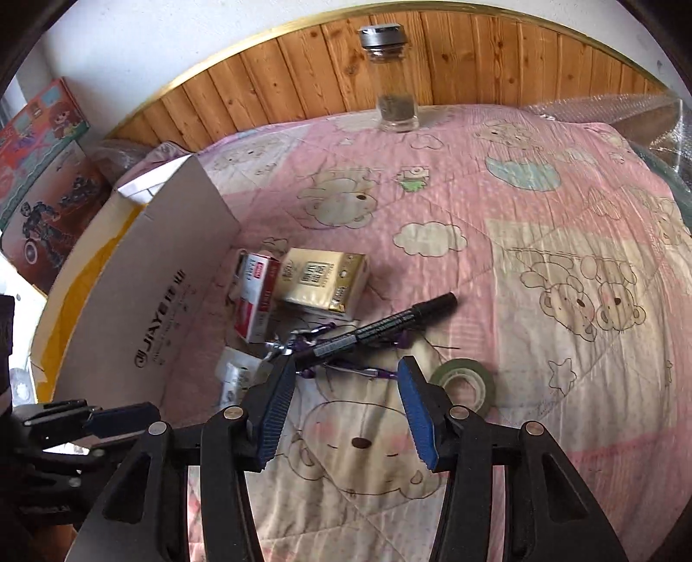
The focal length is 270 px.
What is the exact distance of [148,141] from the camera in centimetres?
54.0

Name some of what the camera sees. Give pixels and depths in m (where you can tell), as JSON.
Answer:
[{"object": "black marker", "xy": [381, 324], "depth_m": 0.182}, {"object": "green tape roll", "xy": [465, 383], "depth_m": 0.160}, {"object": "glass jar", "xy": [392, 74]}]

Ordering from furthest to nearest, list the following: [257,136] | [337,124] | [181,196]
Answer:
[257,136] > [337,124] > [181,196]

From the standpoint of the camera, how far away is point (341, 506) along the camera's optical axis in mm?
136

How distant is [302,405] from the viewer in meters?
0.183

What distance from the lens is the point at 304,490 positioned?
0.147 m

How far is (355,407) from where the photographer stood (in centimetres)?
17.4

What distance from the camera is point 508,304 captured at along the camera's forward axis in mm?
184

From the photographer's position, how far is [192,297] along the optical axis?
0.819ft

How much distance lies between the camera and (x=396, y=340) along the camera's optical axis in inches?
7.43

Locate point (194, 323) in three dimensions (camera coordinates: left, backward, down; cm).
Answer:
(16.2, -25.3, 3.2)

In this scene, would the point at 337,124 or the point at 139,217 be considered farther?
the point at 337,124

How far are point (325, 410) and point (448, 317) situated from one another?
0.376 ft

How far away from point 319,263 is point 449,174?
199mm

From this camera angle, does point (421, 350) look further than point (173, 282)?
No

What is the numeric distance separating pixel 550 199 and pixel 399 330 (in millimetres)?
246

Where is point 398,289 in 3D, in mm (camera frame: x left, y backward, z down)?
(-44, -217, -3)

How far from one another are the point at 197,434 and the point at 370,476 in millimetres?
127
